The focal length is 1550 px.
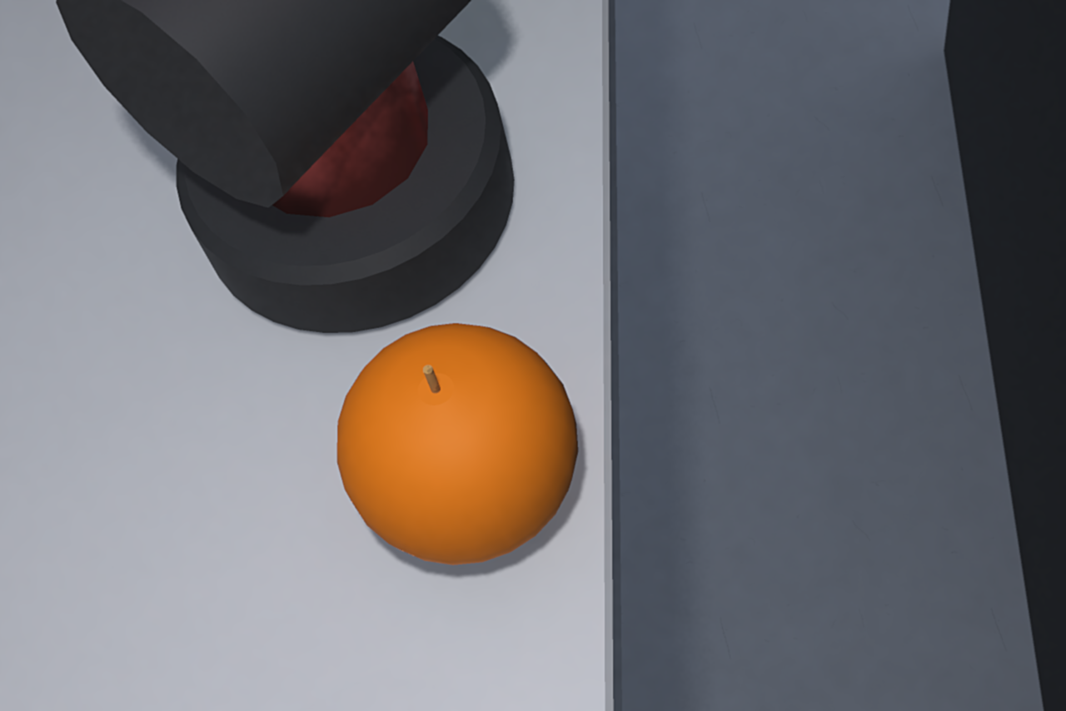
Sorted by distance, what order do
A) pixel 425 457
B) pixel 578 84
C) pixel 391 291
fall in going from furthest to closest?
pixel 578 84 > pixel 391 291 > pixel 425 457

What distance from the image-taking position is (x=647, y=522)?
4.615ft

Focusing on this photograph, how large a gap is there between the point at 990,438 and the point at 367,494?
3.619ft

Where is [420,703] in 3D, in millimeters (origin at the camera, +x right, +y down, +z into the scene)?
(-30, 93, 413)

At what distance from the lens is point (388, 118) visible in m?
0.436

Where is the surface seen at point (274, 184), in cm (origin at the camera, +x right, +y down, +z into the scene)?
(-6.7, -4.5, 40.3)

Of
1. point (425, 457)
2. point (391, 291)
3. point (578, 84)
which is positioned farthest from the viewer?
point (578, 84)

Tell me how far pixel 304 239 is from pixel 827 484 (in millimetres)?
1015

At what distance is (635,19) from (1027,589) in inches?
30.02

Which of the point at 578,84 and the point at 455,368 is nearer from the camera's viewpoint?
the point at 455,368

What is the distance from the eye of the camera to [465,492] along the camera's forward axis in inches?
15.24

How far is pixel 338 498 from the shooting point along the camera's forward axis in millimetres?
448

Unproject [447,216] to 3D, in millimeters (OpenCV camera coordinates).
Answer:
(-25, -41, 452)

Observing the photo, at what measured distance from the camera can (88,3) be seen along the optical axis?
0.389 m

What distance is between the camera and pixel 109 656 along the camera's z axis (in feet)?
1.421

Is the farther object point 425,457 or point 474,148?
point 474,148

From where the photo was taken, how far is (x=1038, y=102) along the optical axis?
115.5 centimetres

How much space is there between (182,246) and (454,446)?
161 millimetres

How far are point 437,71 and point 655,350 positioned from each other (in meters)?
1.032

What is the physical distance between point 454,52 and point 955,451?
101.9 cm

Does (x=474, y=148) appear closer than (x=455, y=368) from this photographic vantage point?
No

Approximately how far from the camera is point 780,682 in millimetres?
1314

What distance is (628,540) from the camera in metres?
1.400
